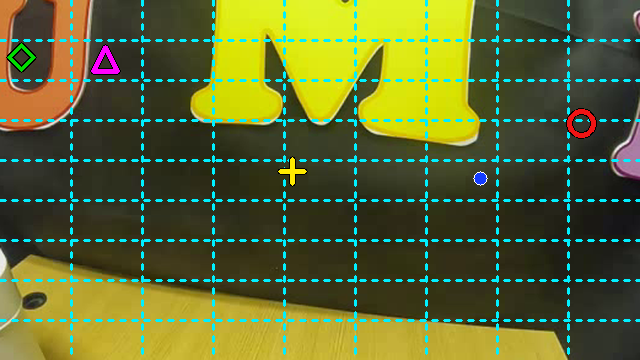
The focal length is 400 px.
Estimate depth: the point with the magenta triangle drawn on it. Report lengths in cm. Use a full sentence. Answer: As far as I can tell, the point with the magenta triangle drawn on it is 49.0cm from the camera.
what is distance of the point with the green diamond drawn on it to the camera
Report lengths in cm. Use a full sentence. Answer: From the viewpoint of this photo, the point with the green diamond drawn on it is 49.8cm away.
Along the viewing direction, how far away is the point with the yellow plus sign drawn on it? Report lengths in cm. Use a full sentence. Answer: The point with the yellow plus sign drawn on it has a depth from the camera of 52.2cm.
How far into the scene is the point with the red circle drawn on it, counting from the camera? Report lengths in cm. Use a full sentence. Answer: The range from the camera to the point with the red circle drawn on it is 45.1cm.
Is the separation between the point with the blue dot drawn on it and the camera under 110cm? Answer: yep
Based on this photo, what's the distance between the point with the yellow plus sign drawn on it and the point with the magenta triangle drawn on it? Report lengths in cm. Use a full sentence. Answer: A straight line from the point with the yellow plus sign drawn on it to the point with the magenta triangle drawn on it would be 33.2cm long.
